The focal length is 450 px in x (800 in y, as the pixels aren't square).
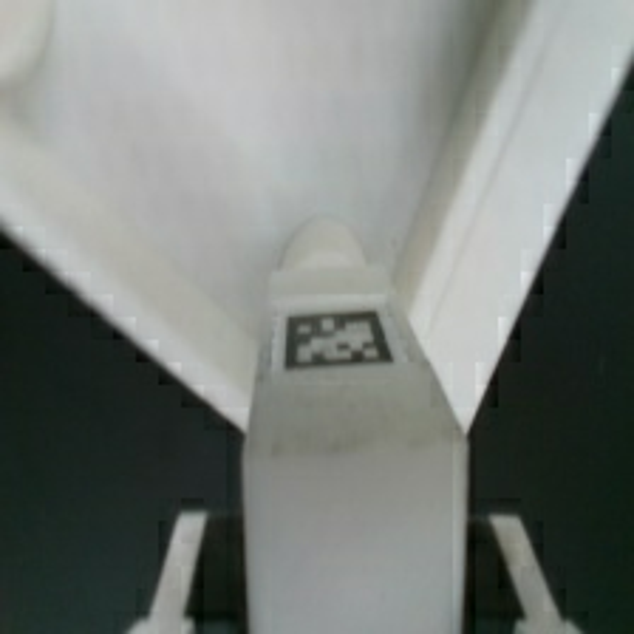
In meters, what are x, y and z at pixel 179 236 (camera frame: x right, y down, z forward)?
(-0.049, -0.015, 0.153)

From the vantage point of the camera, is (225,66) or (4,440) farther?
(4,440)

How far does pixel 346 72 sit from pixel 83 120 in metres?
0.086

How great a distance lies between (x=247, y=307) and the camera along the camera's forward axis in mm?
158

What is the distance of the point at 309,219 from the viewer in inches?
6.03

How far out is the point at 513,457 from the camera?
17.3 centimetres

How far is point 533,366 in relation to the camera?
16.6cm

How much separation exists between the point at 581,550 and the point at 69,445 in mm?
200

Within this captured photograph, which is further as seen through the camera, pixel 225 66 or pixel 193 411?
pixel 193 411

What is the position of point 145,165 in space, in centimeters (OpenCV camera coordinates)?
(-5.8, -2.7, 14.9)

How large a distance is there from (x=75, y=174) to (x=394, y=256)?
108 millimetres

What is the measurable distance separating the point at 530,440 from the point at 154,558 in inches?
5.83

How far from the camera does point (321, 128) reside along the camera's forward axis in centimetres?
14.8

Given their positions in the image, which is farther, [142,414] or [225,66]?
[142,414]

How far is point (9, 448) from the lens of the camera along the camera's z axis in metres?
0.166

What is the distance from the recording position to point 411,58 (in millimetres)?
144

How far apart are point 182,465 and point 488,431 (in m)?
0.116

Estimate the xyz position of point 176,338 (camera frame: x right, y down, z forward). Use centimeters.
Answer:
(-4.7, 0.5, 14.6)

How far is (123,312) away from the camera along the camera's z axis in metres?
0.146

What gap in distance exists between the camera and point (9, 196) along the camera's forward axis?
5.53 inches
